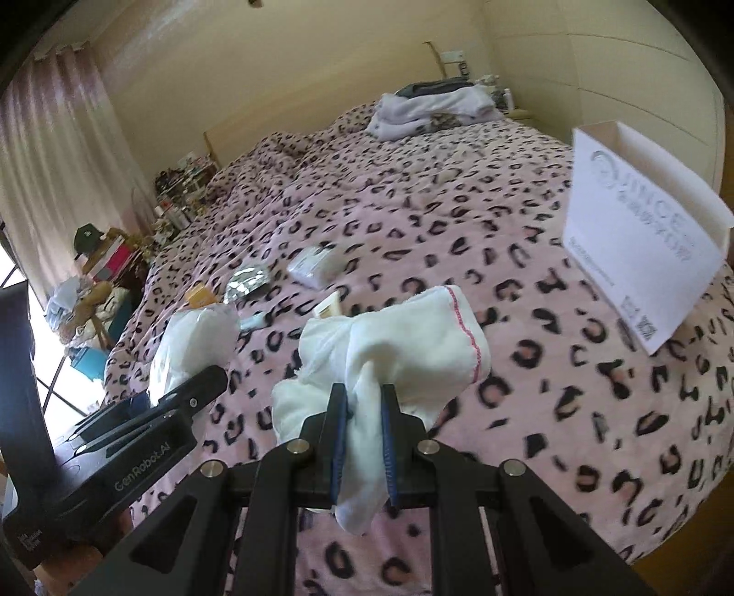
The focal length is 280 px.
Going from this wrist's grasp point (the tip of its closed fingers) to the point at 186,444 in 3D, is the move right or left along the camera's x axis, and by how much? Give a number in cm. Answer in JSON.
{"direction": "left", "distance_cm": 7.9}

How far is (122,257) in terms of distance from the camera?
1107mm

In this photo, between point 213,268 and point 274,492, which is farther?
point 213,268

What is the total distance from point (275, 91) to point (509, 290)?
190.0cm

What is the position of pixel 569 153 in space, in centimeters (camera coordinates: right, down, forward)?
(52.3, -40.6, 47.0)

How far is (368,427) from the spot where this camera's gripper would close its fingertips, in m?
0.031

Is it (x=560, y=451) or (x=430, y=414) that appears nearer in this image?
(x=430, y=414)

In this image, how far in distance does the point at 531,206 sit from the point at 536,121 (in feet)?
5.076

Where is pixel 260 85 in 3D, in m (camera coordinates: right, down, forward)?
(-0.656, -1.507, 1.293)

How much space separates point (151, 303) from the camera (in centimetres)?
65.2

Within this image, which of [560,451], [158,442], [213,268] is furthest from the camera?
[213,268]

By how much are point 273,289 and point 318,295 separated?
0.393 ft

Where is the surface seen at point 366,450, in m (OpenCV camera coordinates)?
(0.002, 0.049, 0.095)

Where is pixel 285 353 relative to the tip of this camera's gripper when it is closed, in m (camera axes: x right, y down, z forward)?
(-0.104, 0.014, 0.242)

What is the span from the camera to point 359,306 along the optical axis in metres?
0.369

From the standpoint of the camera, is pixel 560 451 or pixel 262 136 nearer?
pixel 560 451

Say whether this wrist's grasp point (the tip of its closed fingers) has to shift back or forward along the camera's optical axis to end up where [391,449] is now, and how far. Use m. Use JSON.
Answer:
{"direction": "back", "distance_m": 0.052}

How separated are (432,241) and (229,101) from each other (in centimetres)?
191.0

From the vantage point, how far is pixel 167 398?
0.389 feet

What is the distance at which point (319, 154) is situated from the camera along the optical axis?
102.5cm

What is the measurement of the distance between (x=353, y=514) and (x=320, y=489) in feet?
0.141

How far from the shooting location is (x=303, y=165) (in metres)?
1.023

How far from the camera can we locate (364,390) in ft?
0.347

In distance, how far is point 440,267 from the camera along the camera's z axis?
36.5 cm

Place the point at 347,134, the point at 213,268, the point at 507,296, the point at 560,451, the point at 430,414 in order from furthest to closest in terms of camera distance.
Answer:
the point at 347,134, the point at 213,268, the point at 507,296, the point at 560,451, the point at 430,414

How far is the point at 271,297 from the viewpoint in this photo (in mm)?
474

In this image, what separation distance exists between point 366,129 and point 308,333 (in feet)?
4.094
